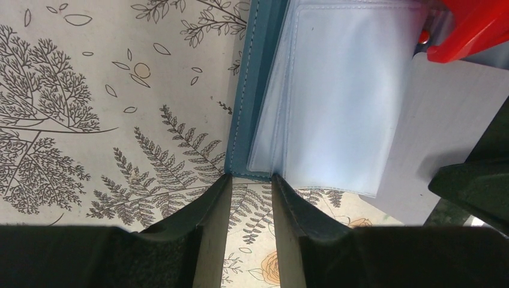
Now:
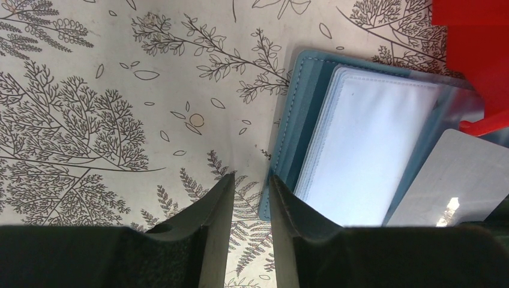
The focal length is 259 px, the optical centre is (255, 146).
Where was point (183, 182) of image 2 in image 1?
[139, 143]
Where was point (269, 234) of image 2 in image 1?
[242, 202]
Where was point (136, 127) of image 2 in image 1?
[79, 82]
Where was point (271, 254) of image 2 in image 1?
[249, 224]
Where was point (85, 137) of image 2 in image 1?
[28, 95]
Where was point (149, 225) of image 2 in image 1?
[113, 193]
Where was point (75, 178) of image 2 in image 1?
[28, 142]
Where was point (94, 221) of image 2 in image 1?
[56, 190]
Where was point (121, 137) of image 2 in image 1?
[65, 94]
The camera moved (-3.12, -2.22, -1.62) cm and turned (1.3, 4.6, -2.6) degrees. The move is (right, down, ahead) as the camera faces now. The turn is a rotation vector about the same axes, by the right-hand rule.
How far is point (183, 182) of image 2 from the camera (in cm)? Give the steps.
Same point in image 1: (139, 143)
Lens distortion: small
Without the rotation = (139, 143) rotated by (-1.3, -4.6, 2.6) degrees = (113, 143)
Disparity in x = 113 - 183 = -70 px
Pixels from centre = 113 - 255 = -142 px
Depth = (focal length * move right - pixels from centre * move ahead) / disparity = (259 * (-3.12) - (-142) * (-1.62)) / (-70) = (-808.08 - 230.04) / (-70) = -1038.12 / (-70) = 14.8 cm
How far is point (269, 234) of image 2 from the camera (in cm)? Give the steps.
Same point in image 1: (242, 202)
Lens distortion: small
Without the rotation = (242, 202) rotated by (-1.3, -4.6, 2.6) degrees = (218, 208)
Disparity in x = 218 - 269 = -51 px
Pixels from centre = 218 - 255 = -37 px
Depth = (focal length * move right - pixels from centre * move ahead) / disparity = (259 * (-3.12) - (-37) * (-1.62)) / (-51) = (-808.08 - 59.94) / (-51) = -868.02 / (-51) = 17.0 cm
